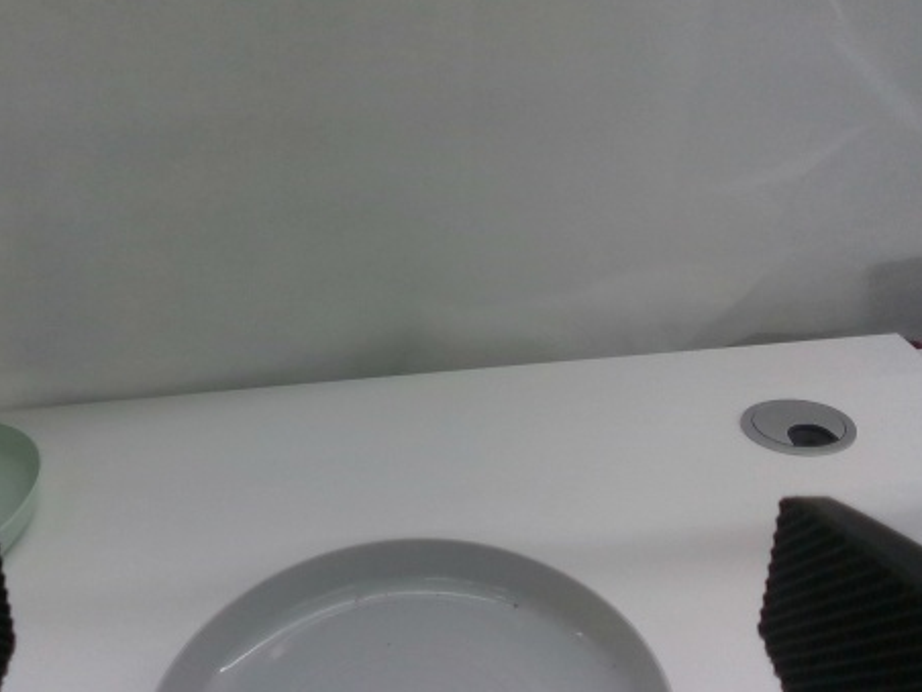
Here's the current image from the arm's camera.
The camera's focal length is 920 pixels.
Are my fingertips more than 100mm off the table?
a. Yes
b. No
a.
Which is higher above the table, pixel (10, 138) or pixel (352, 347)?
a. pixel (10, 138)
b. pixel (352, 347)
a.
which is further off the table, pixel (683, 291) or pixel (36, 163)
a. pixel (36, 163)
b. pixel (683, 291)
a.
